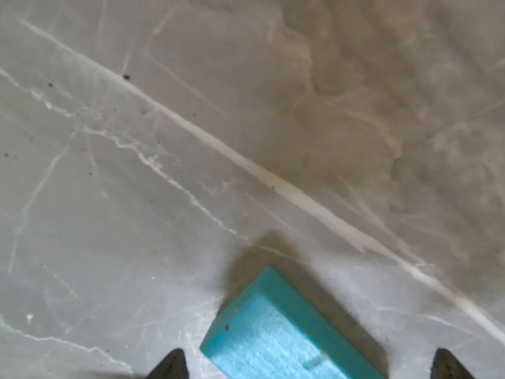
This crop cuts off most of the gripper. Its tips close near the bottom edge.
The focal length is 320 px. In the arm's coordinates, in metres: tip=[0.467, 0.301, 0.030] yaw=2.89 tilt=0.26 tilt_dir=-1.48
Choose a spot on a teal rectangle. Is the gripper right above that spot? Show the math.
Teal rectangle: pixel (295, 368)
Spot straight below the gripper: (298, 353)
Error right in the image ≈ -0.001 m
Error up in the image ≈ -0.005 m
Image right, in the arm's axes = (cos(yaw), sin(yaw)) = (cos(2.89), sin(2.89)) = (-0.969, 0.249)
Image up, in the arm's axes = (-sin(yaw), cos(yaw)) = (-0.249, -0.969)
Move = error right * image right + error up * image up = -0.001 * (-0.969, 0.249) + (-0.005) * (-0.249, -0.969) = (0.002, 0.005) m
Goal = tip + move = (0.467, 0.301) + (0.002, 0.005) = (0.469, 0.306) m
Length of the move = sqrt(0.002^2 + 0.005^2) = 0.005 m
Lined up (within 0.02 m)? 0.005 < 0.02, so yes
